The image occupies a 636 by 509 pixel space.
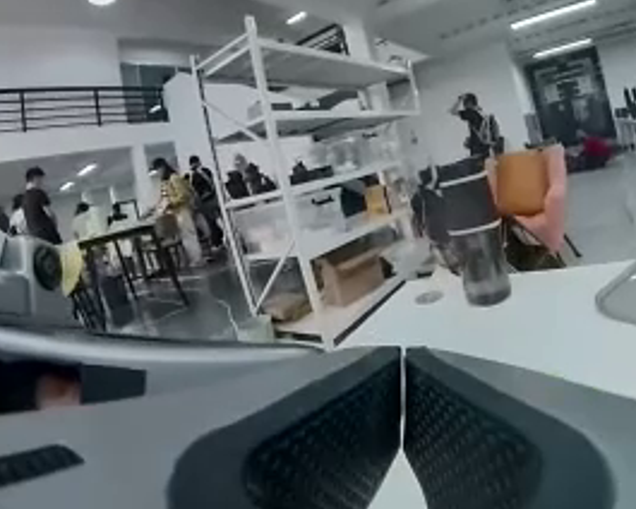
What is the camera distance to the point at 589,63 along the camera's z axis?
3879 millimetres

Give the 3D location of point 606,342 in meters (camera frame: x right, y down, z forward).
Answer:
(0.344, 0.129, 0.366)

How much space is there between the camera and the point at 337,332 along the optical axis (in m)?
2.19

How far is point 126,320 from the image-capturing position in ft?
10.53

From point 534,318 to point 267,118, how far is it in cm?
170.9

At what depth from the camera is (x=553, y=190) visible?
6.557ft

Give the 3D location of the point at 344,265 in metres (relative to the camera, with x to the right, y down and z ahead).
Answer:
(0.166, 0.072, 2.373)

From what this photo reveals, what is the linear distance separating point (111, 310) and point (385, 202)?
288.9cm

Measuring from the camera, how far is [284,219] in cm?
215.0

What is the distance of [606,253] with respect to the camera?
7.003ft

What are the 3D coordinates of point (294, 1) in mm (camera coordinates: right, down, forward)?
(-321, -2256, 2822)

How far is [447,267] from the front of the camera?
189.8 cm

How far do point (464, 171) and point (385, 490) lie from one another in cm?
44.7

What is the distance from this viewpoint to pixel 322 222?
224.4 cm

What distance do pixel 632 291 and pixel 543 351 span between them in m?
0.19

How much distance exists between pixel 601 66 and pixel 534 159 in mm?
3772

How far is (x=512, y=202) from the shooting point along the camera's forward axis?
2.33 m
